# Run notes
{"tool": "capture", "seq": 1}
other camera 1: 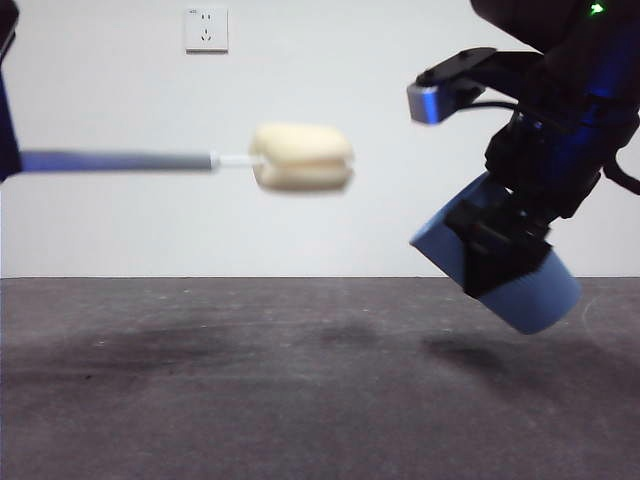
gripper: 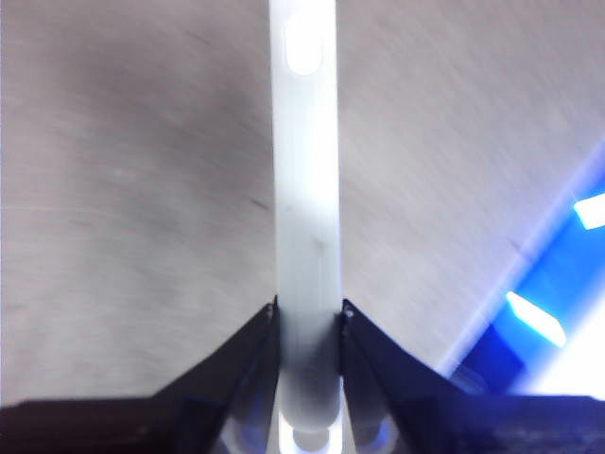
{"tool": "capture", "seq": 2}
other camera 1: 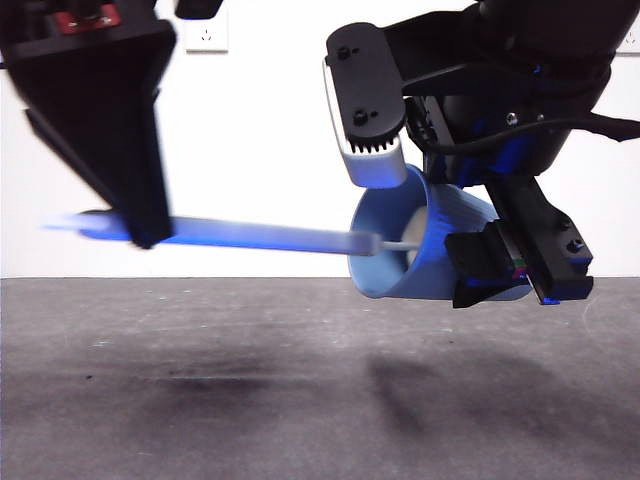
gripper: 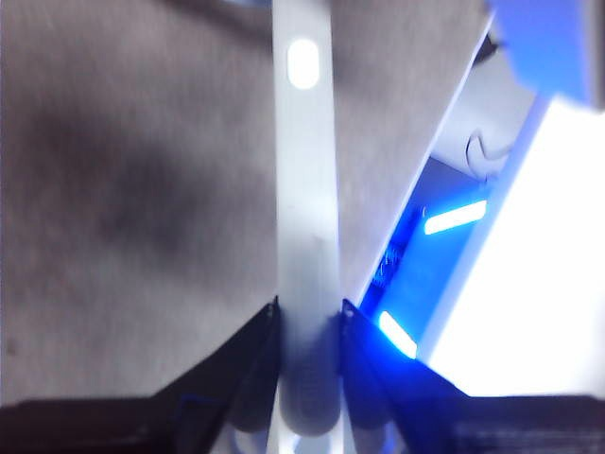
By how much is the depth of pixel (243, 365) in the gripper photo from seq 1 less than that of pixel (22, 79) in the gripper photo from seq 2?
13.5 cm

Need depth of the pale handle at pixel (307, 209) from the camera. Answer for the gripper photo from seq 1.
11.2 cm

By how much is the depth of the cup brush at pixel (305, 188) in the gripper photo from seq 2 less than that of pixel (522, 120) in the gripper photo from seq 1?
14.0 cm

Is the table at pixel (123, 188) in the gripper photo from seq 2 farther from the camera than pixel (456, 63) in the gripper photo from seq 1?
no

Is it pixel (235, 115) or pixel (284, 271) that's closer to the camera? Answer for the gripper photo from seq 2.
pixel (284, 271)

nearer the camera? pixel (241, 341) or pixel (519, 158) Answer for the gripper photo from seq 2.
pixel (241, 341)

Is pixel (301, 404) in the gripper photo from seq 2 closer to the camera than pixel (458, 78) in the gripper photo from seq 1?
yes

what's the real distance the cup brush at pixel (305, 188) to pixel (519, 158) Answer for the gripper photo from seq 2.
19.5 cm

